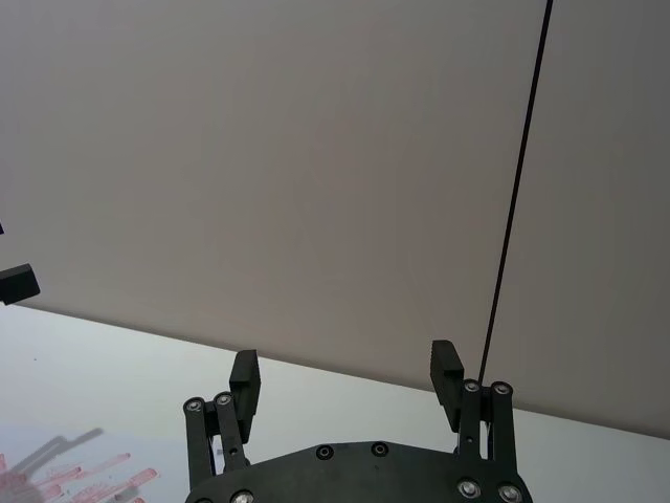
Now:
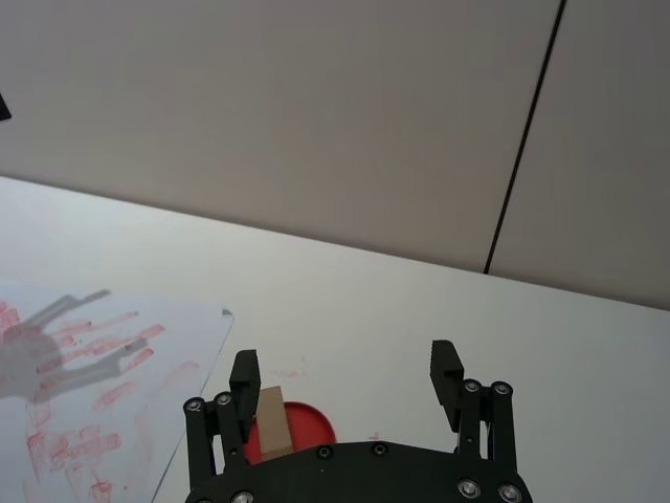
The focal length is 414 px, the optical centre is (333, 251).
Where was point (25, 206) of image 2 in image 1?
[26, 336]
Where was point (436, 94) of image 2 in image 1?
[418, 239]
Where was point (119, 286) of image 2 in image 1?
[114, 424]
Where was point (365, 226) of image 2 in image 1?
[359, 354]
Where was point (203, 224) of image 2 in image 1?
[201, 353]
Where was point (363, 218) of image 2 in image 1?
[357, 346]
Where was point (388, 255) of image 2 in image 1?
[383, 382]
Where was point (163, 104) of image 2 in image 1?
[170, 241]
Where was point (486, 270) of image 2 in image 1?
hidden
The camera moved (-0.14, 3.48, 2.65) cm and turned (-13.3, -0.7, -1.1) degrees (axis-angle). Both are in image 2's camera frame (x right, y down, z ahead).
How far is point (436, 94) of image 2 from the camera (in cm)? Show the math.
In image 1: (418, 239)
Lens distortion: small
Without the rotation = (418, 239) rotated by (13.3, 0.7, 1.1) degrees = (427, 142)
Parallax in y = 142 - 94 = 48 px
Pixels from centre = 142 - 251 = -109 px
Depth = (focal length * move down - pixels from centre * move ahead) / parallax = (414 * 3.48 - (-109) * 2.65) / 48 = (1440.72 - (-288.85)) / 48 = 1729.57 / 48 = 36.0 cm
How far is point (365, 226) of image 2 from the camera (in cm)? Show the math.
In image 1: (359, 354)
Lens distortion: small
Without the rotation = (359, 354) rotated by (13.3, 0.7, 1.1) degrees = (362, 256)
Parallax in y = 256 - 226 = 30 px
Pixels from centre = 256 - 251 = 5 px
Depth = (focal length * move down - pixels from centre * move ahead) / parallax = (414 * 3.48 - 5 * 2.65) / 30 = (1440.72 - 13.25) / 30 = 1427.47 / 30 = 47.6 cm
